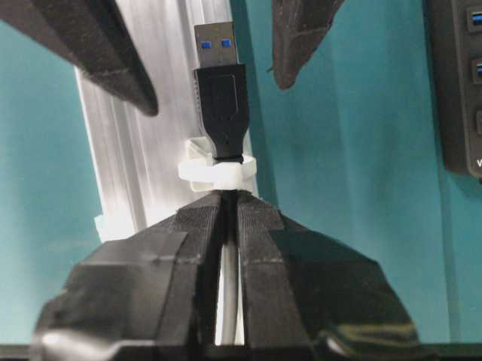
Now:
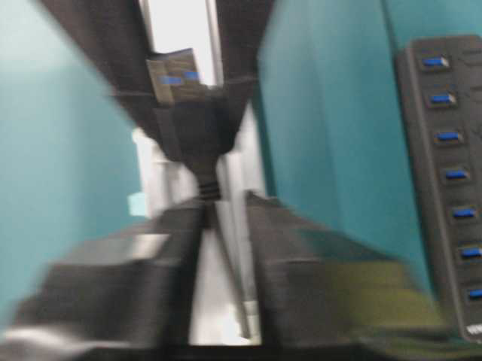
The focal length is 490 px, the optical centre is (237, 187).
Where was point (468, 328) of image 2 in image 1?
[478, 162]
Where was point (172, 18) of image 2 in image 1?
out of view
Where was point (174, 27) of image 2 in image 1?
out of view
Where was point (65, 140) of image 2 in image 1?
out of view
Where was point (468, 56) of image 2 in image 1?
out of view
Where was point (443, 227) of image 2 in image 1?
[459, 38]
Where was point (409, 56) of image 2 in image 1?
out of view
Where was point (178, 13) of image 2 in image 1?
out of view
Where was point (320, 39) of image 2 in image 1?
out of view
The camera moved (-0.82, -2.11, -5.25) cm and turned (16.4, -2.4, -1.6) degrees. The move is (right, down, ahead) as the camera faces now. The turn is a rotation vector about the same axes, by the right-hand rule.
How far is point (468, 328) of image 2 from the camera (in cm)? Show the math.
In image 1: (478, 162)
Lens distortion: small
With the camera's turn undone = (478, 162) rotated by (-16.4, 2.4, 1.6) degrees = (510, 313)
Shift in x = 510 - 468 = 42 px
Pixels from centre = 510 - 237 = 273 px
Depth = (focal length * move right - pixels from centre * move ahead) / shift = (490 * (-0.82) - 273 * (-5.25)) / 42 = (-401.8 - (-1433.25)) / 42 = 1031.45 / 42 = 24.6 cm
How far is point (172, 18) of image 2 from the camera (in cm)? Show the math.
In image 1: out of view, so can't triangulate
Depth by eye ~ 26.0 cm
